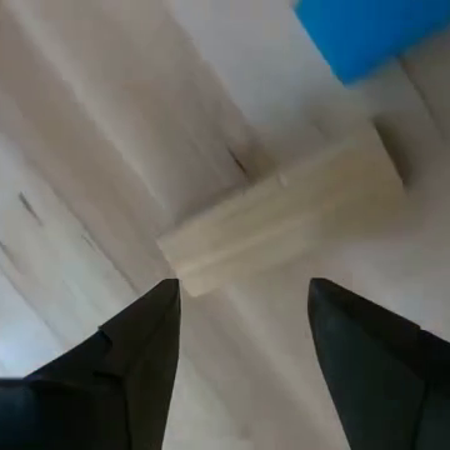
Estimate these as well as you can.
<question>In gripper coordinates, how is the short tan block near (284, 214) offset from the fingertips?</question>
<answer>1.3 centimeters to the right, 1.9 centimeters up, 1.6 centimeters forward</answer>
